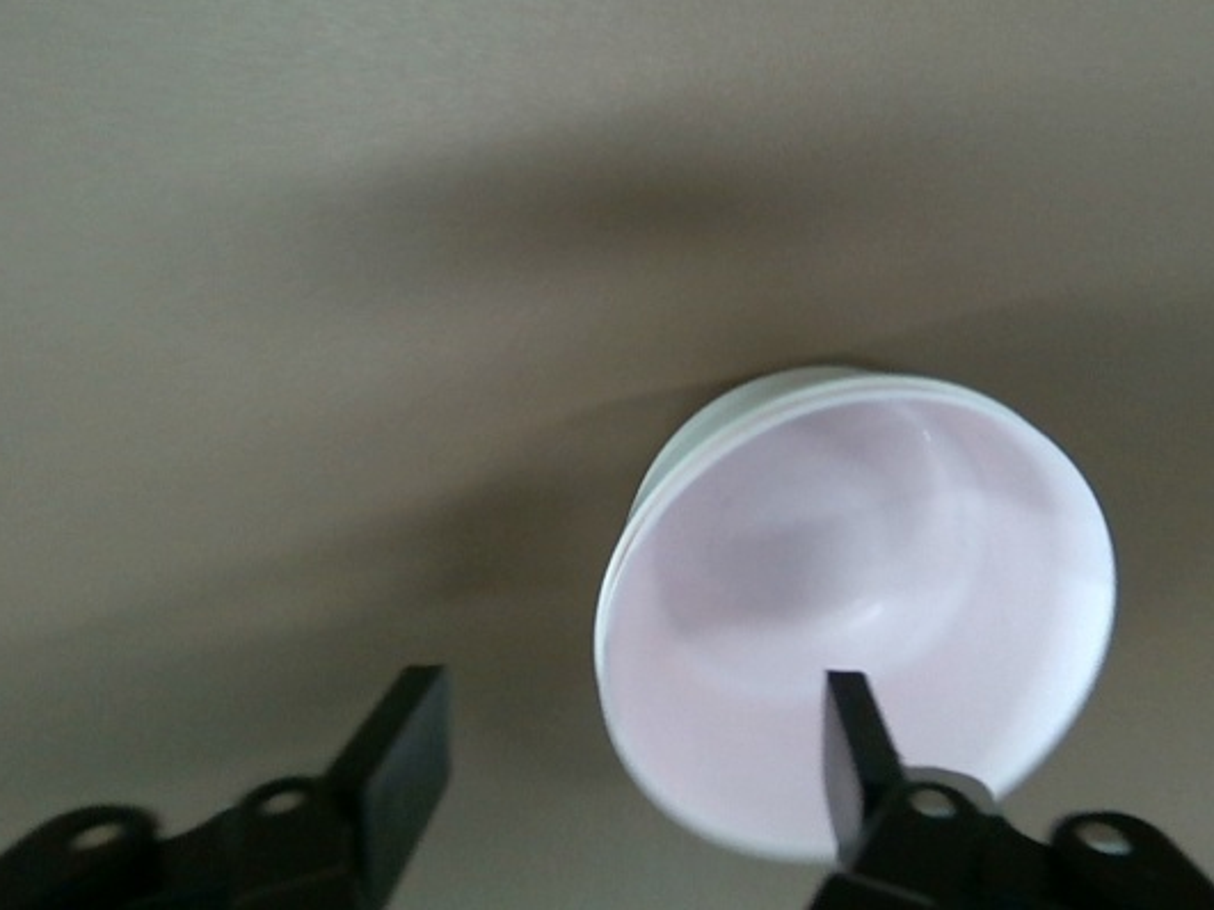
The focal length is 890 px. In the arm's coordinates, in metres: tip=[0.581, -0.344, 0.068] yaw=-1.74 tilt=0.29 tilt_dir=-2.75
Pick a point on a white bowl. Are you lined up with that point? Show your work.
White bowl: pixel (680, 463)
Spot straight below the gripper: (618, 593)
Gap right in the picture ~ 0.016 m
Gap up in the picture ~ 0.024 m
Picture right, in the arm's axes = (cos(yaw), sin(yaw)) = (cos(-1.74), sin(-1.74)) = (-0.168, -0.986)
Picture up, in the arm's axes = (-sin(yaw), cos(yaw)) = (0.986, -0.168)
Move = gap right * picture right + gap up * picture up = 0.016 * (-0.168, -0.986) + 0.024 * (0.986, -0.168) = (0.021, -0.020) m
Target = tip + move = (0.581, -0.344) + (0.021, -0.020) = (0.602, -0.364) m
Length of the move = sqrt(0.021**2 + (-0.020)**2) = 0.029 m
Lined up (within 0.02 m)? 0.029 >= 0.02, so no
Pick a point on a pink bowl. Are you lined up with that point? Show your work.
Pink bowl: pixel (867, 613)
Spot straight below the gripper: (618, 593)
Gap right in the picture ~ 0.073 m
Gap up in the picture ~ -0.038 m
Picture right, in the arm's axes = (cos(yaw), sin(yaw)) = (cos(-1.74), sin(-1.74)) = (-0.168, -0.986)
Picture up, in the arm's axes = (-sin(yaw), cos(yaw)) = (0.986, -0.168)
Move = gap right * picture right + gap up * picture up = 0.073 * (-0.168, -0.986) + (-0.038) * (0.986, -0.168) = (-0.050, -0.066) m
Target = tip + move = (0.581, -0.344) + (-0.050, -0.066) = (0.531, -0.410) m
Length of the move = sqrt((-0.050)**2 + (-0.066)**2) = 0.083 m
Lined up (within 0.02 m)? 0.083 >= 0.02, so no
